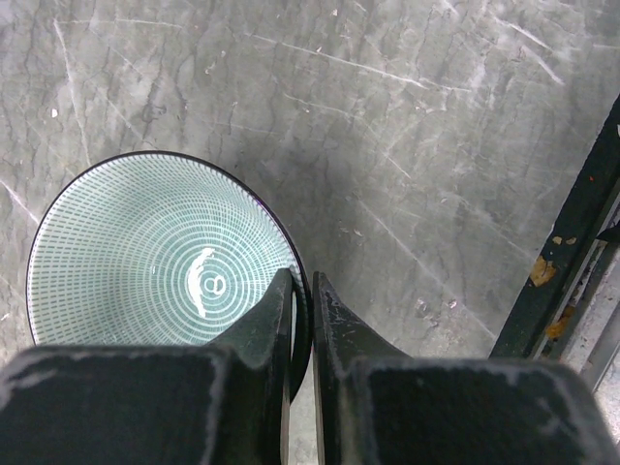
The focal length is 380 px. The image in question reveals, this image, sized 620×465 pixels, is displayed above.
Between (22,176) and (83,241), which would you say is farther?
(22,176)

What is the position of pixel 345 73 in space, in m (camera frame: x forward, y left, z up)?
(0.177, -0.017, 0.076)

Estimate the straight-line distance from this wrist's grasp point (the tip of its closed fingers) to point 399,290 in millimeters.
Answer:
54

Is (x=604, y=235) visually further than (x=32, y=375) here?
Yes

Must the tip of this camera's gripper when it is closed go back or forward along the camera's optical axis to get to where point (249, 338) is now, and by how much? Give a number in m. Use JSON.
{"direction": "back", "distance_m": 0.066}

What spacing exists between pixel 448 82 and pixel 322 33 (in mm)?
63

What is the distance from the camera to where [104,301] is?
0.166 meters

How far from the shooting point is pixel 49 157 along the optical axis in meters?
0.199

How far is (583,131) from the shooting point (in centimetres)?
16.7

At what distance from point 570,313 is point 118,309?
8.38 inches

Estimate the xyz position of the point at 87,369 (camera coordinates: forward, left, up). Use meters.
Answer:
(0.033, 0.020, -0.012)

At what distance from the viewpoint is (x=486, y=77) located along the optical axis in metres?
0.170

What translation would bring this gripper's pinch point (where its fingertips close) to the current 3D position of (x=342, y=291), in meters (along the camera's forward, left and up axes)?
(0.036, -0.015, -0.009)

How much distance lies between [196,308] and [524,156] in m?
0.170

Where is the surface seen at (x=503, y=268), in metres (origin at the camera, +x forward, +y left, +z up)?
(0.176, -0.091, -0.016)

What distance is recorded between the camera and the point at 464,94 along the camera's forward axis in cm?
17.1

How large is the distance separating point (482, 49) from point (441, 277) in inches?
4.14

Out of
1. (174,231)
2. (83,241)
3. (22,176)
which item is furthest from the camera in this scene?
(22,176)

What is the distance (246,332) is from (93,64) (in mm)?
179

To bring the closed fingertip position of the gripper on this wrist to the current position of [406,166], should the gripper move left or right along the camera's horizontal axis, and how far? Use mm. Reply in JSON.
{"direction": "right", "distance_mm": 44}

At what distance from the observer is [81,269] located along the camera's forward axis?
0.515ft

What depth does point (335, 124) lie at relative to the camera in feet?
0.589

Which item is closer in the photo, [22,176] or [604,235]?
[604,235]

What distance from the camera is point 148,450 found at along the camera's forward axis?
0.100ft

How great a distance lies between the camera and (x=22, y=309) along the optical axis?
208mm

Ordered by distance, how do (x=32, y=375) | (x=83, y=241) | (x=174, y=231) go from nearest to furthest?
1. (x=32, y=375)
2. (x=83, y=241)
3. (x=174, y=231)

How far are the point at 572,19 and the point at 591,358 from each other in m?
0.153
